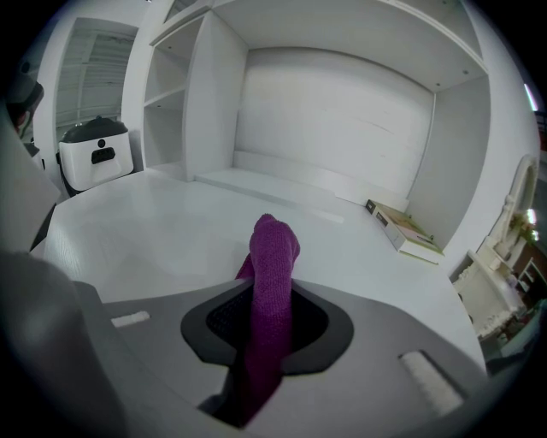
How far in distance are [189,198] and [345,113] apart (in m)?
0.509

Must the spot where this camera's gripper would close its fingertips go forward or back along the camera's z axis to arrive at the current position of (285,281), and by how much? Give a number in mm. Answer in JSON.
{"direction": "back", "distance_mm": 26}

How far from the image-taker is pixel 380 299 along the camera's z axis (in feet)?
0.366

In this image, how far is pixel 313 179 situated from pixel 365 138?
0.227m

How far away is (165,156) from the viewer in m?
0.427

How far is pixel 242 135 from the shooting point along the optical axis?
1.500 feet

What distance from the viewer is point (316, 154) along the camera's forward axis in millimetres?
407

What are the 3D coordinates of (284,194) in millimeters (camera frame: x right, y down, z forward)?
(29, -48, 308)

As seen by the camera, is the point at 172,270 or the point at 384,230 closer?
the point at 172,270

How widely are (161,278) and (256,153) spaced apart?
46.8cm

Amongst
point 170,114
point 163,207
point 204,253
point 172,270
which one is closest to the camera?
point 172,270

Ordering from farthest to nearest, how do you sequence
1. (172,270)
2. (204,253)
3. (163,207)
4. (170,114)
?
(170,114) > (163,207) > (204,253) > (172,270)

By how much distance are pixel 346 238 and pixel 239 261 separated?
0.188 meters

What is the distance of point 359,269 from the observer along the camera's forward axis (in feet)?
0.505

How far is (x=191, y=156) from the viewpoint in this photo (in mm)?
301

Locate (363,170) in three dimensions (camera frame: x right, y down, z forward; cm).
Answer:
(31.3, -15.0, 37.6)

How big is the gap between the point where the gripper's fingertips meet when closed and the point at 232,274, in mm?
39

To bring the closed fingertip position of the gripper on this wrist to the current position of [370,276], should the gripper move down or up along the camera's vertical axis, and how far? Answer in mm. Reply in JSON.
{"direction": "down", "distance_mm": 32}

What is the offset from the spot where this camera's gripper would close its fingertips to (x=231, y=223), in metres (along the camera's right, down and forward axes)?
(-0.057, -0.039, 0.093)

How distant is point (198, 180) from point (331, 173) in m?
0.414

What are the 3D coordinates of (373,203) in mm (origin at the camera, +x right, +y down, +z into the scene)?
(329, -37, 354)

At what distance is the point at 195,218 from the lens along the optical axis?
0.632 ft

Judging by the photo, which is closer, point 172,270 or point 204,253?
point 172,270

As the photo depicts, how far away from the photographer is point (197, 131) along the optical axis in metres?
0.285

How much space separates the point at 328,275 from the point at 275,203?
18.7 centimetres

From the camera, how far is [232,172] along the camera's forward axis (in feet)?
1.378

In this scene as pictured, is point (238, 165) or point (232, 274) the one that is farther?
point (238, 165)
